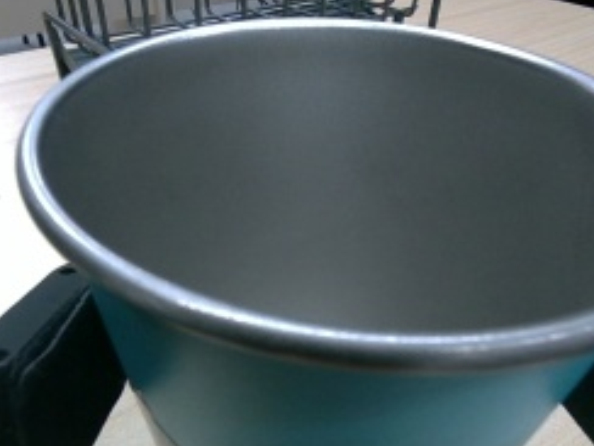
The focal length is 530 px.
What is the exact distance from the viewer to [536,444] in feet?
0.503

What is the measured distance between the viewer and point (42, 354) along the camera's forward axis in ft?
0.220

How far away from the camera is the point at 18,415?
0.062 meters

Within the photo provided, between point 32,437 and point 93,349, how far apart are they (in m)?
0.017

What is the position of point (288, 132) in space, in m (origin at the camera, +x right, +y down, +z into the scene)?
(-0.002, -0.017, 0.103)

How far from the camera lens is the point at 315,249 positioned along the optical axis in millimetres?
118

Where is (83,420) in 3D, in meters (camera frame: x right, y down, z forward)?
(-0.032, 0.030, 0.078)

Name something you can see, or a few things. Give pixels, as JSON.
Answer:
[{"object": "tapered metal cup", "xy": [361, 279]}]

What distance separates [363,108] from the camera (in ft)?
0.336

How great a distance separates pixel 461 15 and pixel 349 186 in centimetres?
51.1

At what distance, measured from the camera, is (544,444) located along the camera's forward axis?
0.503 feet

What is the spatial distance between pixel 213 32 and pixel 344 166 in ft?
0.120

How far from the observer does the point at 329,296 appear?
0.123 meters

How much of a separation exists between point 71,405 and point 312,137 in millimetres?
64

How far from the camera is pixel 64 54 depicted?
28.3 cm
